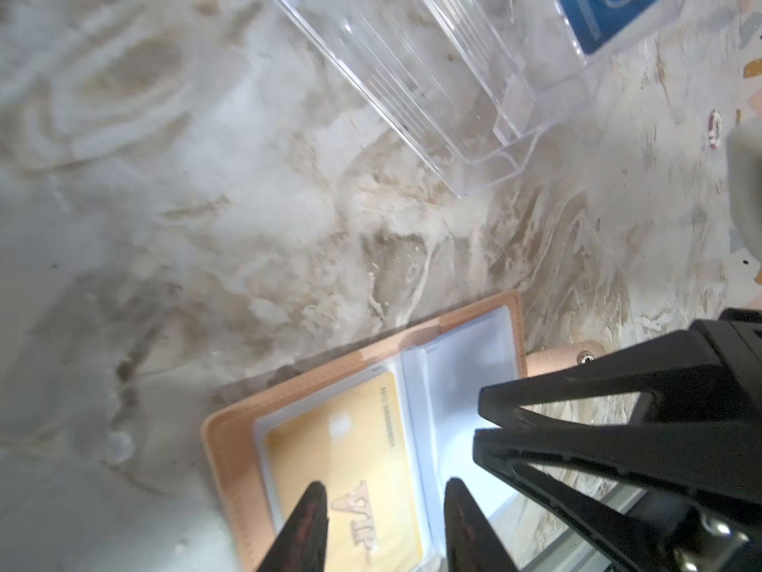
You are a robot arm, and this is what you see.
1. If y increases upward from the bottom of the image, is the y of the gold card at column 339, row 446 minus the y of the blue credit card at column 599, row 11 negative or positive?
negative
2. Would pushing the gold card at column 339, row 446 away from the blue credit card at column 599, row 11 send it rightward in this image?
no
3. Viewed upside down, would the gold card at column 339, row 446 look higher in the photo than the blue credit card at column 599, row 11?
yes
